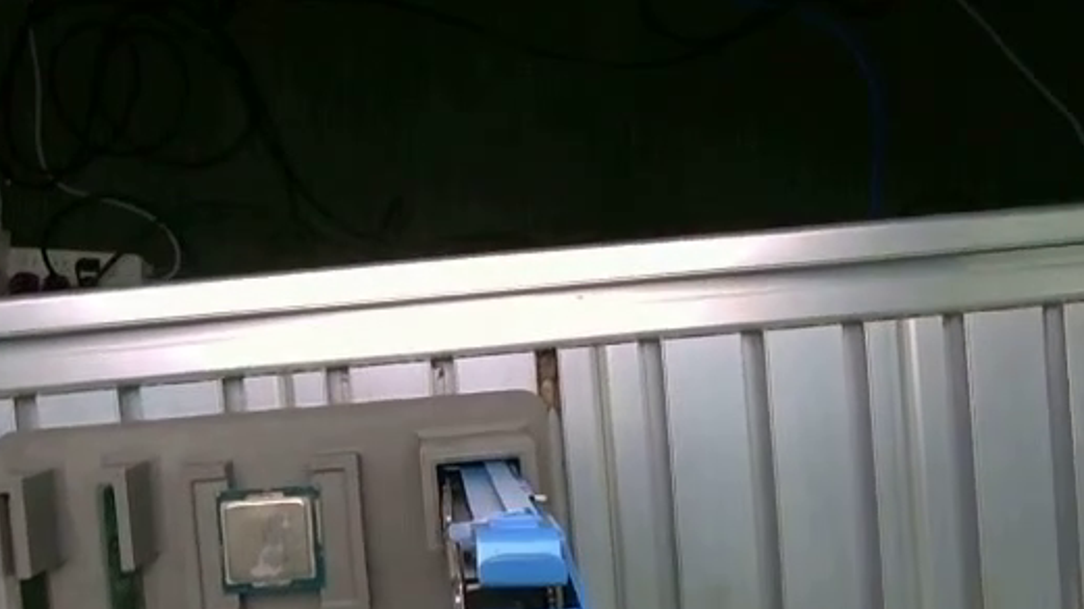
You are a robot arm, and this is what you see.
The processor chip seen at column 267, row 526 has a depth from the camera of 11.6 in.
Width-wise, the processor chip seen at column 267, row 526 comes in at 1.3 in.
